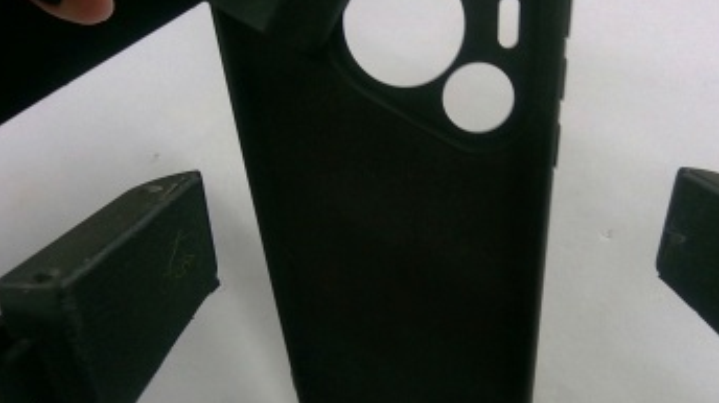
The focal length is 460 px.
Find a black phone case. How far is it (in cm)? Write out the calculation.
Position in the image: (402, 199)
Edges: (250, 178), (551, 192)
Span in pixels = sqrt((551 - 250)**2 + (192 - 178)**2) = 301 px
Physical span ~ 7.7 cm
Depth = focal length * physical span / span in pixels = 460 * 7.7 / 301 = 11.8 cm
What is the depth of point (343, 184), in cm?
11.7
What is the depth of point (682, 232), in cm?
8.6
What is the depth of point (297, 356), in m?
0.142
